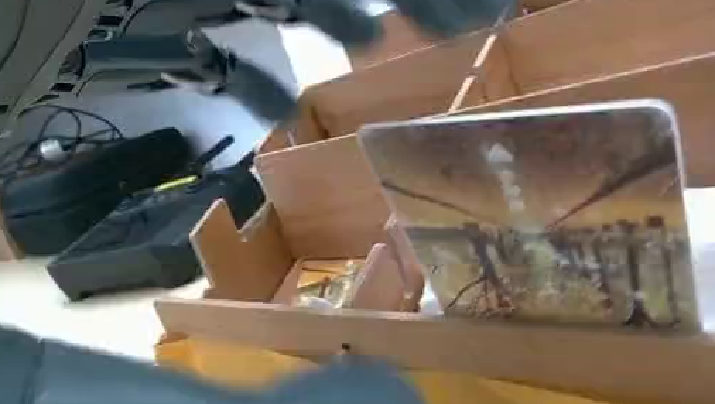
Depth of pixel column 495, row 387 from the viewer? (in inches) 5.2
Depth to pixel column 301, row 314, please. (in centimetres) 16.5
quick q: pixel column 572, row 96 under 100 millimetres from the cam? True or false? False.
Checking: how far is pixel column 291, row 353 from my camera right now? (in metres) 0.175
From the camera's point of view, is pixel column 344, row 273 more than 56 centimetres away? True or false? False.
